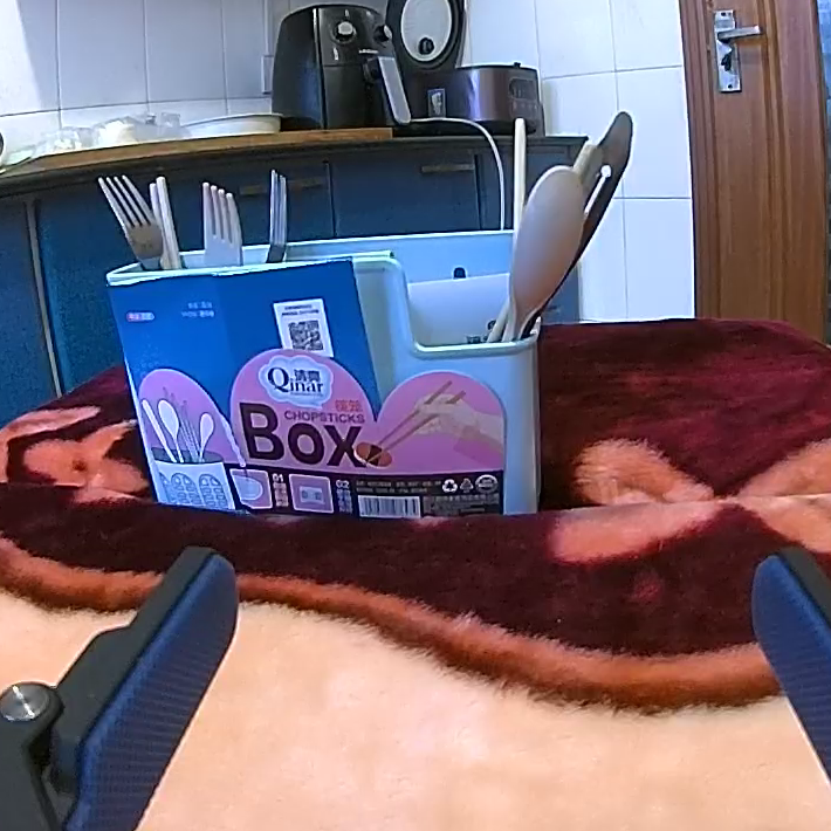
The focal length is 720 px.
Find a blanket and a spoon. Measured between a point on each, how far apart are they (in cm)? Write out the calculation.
Blanket: pixel (492, 796), depth ~ 14.7 cm
Spoon: pixel (544, 252), depth ~ 25.7 cm
Offset in the image plane ~ 14.3 cm
Depth offset = 25.7 - 14.7 = 11.0 cm
Straight-line distance = sqrt(offset in the image plane**2 + depth offset**2) = sqrt(14.3**2 + 11.0**2) = 18.0 cm
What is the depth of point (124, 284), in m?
0.278
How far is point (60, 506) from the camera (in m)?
0.308
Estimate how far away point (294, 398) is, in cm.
27.8
